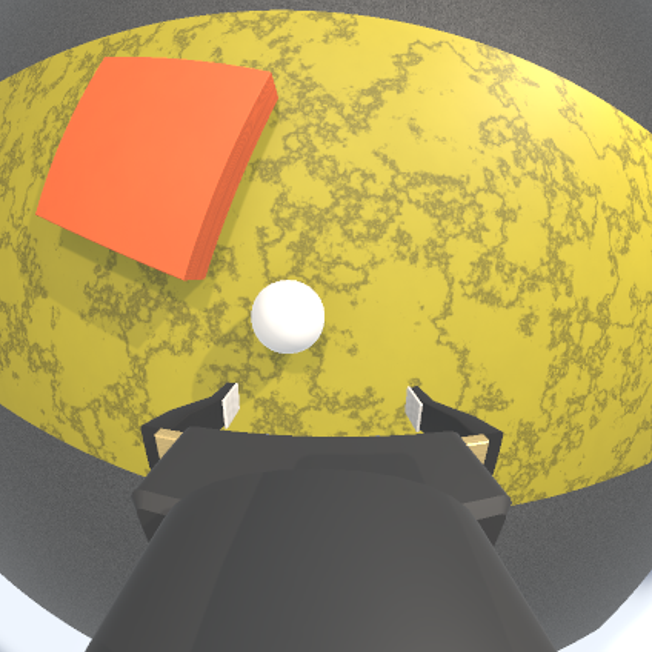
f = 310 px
What left/right and up/down correction puts the box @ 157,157 dead ahead of the jaws? Report lengths in metres. Return JSON. Count left and down as positive. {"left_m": 0.137, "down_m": -0.161}
How should I move — left/right, up/down — so the gripper aims at the ball? Report lengths in metres. Return JSON. Count left and down as positive. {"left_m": 0.023, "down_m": -0.034}
Please report the distance between the fingertips and pixel 73,329. Report lengths in metres. Return JSON. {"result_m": 0.307}
